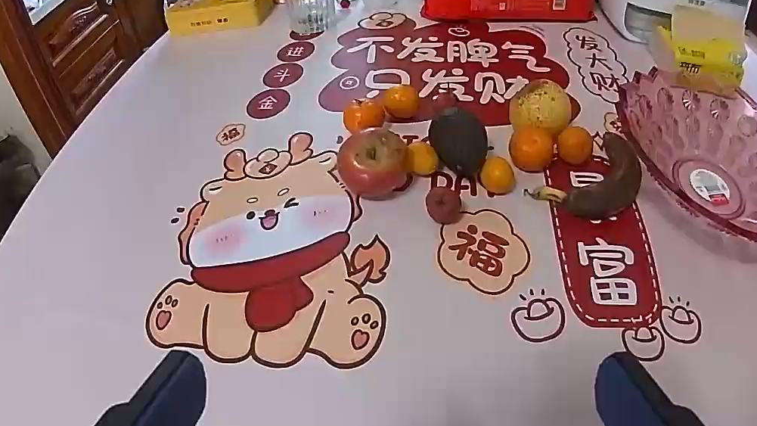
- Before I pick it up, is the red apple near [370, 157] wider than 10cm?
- Nope.
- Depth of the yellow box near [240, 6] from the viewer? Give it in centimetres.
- 69cm.
